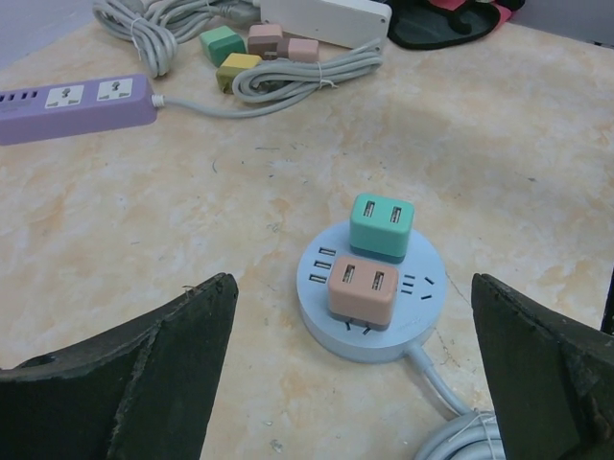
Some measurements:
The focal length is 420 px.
What is the depth value of pixel (83, 266)? Answer in inches. A rough figure will do. Just the number.
=> 14
camera to pixel (571, 26) distance pls
Answer in inches. A rough figure will do. Just the number.
=> 23
For this image, determine the depth of pixel (429, 441). Answer in inches. A rough figure will do. Just the number.
=> 9
